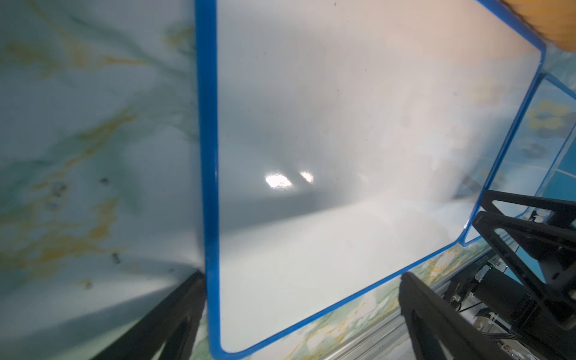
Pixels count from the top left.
1. Is the blue-framed whiteboard @ (351, 104) on the left or right of the gripper as seen in the photo? Tell me briefly.
Right, no doubt.
2. wrist cam: the blue-framed whiteboard @ (351, 104) above or below the jaws' center line, how far
[cm] Tell me briefly.
Estimate: 7.0 centimeters up.
3. Give the end-effector-frame move to the blue strip @ (207, 28), all three parts. [cm] Reply in plain English.
2.7 centimeters left, 9.6 centimeters up and 1.0 centimeters forward in the gripper frame.
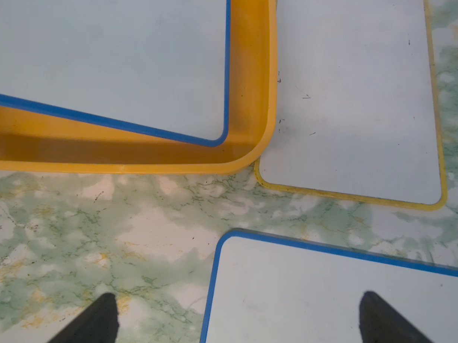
4. Is the blue strip @ (301, 244) on the left or right of the gripper as seen in the photo? Tell me briefly.
Right, no doubt.
5. wrist cam: the blue-framed whiteboard @ (89, 34) above or below the jaws' center line, how far
[cm] Tell me briefly.
Estimate: 8.6 centimeters up.
